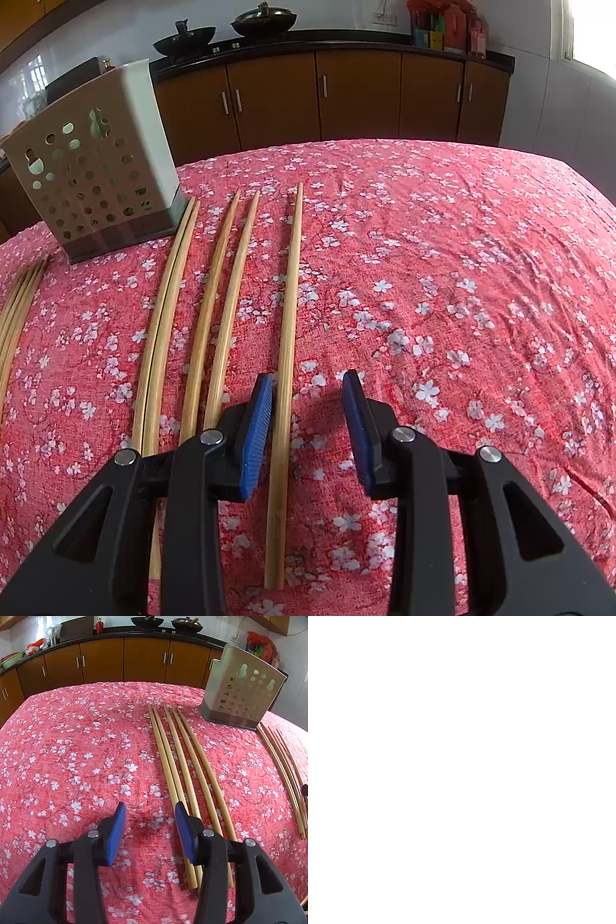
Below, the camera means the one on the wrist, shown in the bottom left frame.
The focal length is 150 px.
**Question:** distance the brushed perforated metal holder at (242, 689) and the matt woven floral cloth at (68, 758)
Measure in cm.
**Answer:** 27.2 cm

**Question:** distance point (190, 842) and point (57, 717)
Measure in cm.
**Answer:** 27.3 cm

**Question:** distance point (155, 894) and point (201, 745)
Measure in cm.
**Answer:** 18.4 cm

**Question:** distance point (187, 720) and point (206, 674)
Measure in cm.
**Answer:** 130.5 cm

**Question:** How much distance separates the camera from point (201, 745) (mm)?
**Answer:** 194 mm

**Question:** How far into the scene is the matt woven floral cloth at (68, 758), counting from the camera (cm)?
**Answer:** 15.8 cm

